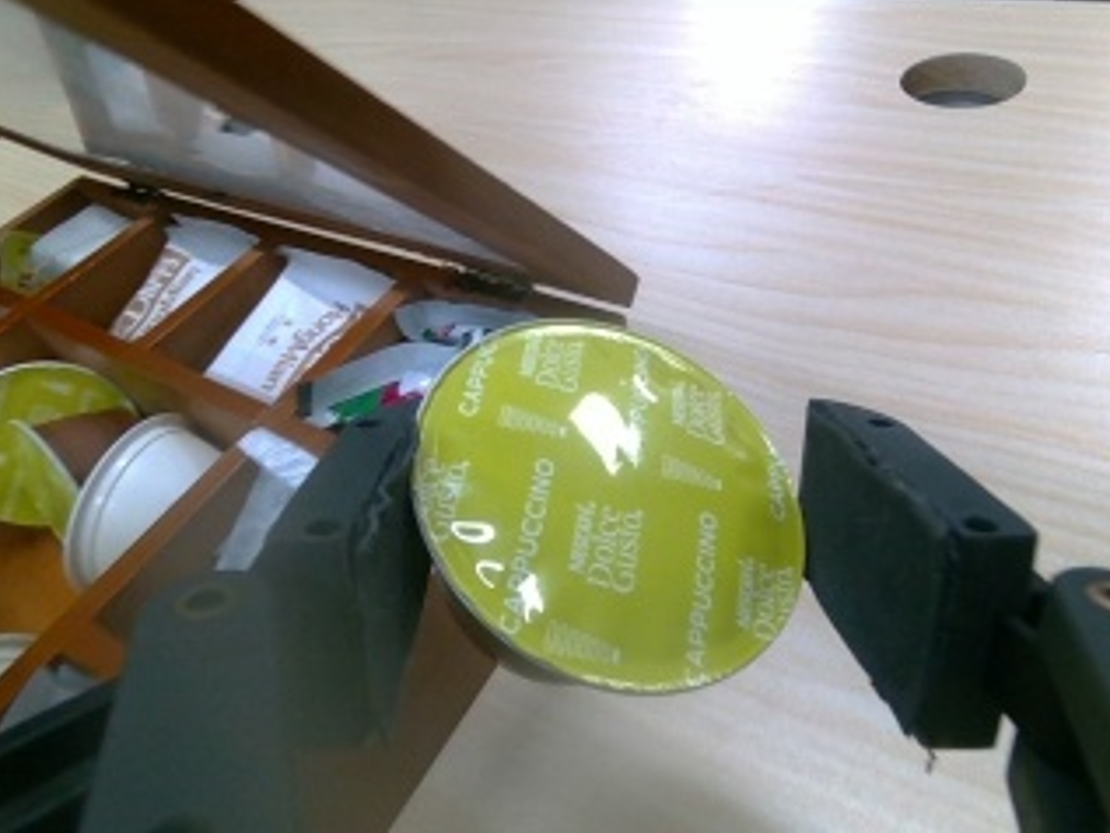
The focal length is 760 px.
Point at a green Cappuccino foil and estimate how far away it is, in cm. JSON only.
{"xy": [607, 502], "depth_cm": 8.4}
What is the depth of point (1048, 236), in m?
0.255
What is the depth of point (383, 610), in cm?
7.4
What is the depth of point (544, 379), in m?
0.093
